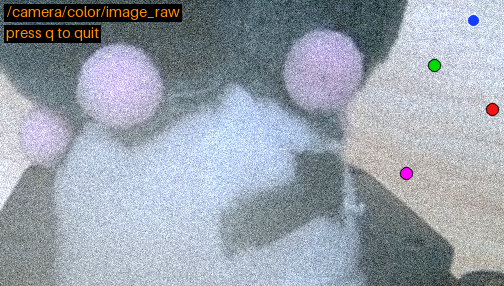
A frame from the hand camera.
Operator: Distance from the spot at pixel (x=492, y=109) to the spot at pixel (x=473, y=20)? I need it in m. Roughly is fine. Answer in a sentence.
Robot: It's about 0.04 m.
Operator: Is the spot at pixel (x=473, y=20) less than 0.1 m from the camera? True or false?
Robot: false
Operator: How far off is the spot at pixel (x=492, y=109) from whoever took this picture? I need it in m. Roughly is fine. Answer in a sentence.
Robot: It's about 0.25 m away.
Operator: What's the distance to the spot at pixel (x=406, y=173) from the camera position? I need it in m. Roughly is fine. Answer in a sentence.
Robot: That's 0.25 m.
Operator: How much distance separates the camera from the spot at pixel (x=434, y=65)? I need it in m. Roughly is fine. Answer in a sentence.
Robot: The camera is 0.25 m from the spot at pixel (x=434, y=65).
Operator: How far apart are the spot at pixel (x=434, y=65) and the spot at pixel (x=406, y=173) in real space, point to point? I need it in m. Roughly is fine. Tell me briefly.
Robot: Somewhere around 0.05 m.
